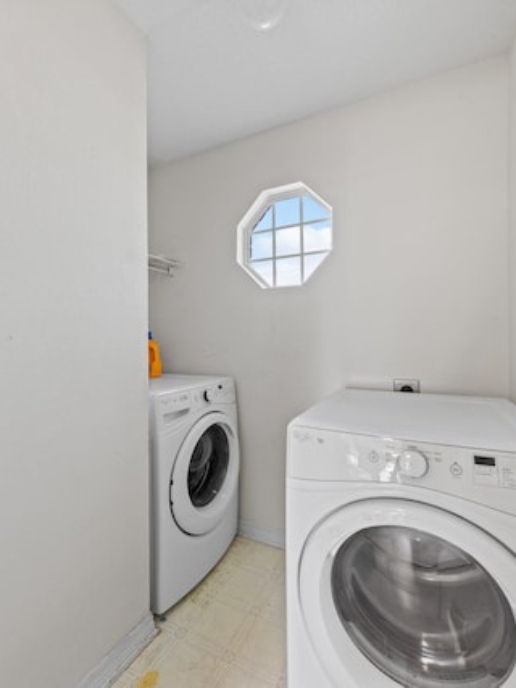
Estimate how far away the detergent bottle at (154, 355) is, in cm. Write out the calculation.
Edges: (151, 332), (153, 378)
True span ≈ 27.8 cm
Span in the image = √((153 − 151)² + (378 − 332)²) = 46 px
Focal length ≈ 340 px
Distance = focal length × true span / span in the image = 340 × 27.8 / 46 = 205.5 cm
